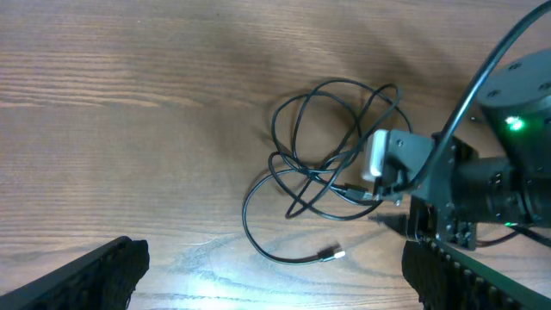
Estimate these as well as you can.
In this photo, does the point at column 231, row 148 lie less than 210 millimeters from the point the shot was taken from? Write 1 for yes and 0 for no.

0

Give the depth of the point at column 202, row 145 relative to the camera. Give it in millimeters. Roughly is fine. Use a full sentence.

The camera is separated from the point at column 202, row 145 by 393 millimeters.

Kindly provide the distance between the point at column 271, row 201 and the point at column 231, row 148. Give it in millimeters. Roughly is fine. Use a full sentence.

The distance separating the point at column 271, row 201 and the point at column 231, row 148 is roughly 94 millimeters.

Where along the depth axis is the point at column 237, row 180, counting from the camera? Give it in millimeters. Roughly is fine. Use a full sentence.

The point at column 237, row 180 appears at a camera distance of 390 millimeters.

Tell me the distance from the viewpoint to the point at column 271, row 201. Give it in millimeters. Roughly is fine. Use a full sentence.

The photo places the point at column 271, row 201 at a depth of 391 millimeters.

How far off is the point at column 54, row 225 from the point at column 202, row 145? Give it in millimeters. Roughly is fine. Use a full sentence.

Between the point at column 202, row 145 and the point at column 54, row 225, the distance is 209 millimeters.

